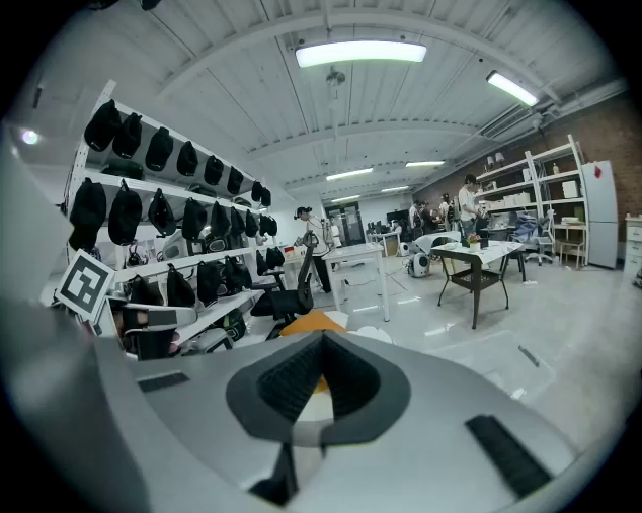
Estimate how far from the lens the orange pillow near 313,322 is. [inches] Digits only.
43.5
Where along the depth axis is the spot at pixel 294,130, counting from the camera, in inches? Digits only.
88.4
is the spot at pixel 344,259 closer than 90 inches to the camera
Yes
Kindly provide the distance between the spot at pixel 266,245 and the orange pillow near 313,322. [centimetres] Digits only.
113.0
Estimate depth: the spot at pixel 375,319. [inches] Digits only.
63.0
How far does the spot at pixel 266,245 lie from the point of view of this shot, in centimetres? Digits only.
181.9
